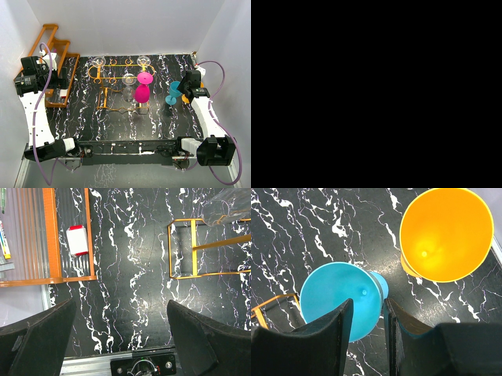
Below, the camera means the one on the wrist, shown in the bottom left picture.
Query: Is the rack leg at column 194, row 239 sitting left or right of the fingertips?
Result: Right, I think.
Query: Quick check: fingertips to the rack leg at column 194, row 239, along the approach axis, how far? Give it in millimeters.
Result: Approx. 261 millimeters.
